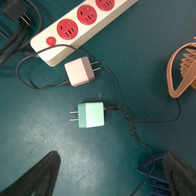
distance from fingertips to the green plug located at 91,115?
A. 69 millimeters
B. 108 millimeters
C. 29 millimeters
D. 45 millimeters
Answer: B
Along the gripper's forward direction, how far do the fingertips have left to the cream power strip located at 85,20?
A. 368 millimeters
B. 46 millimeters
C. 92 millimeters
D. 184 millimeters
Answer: D
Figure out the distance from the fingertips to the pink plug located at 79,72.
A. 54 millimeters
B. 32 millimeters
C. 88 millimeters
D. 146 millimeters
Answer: D
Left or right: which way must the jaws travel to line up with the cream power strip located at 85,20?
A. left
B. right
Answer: A
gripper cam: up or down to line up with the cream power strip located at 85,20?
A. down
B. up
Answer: B
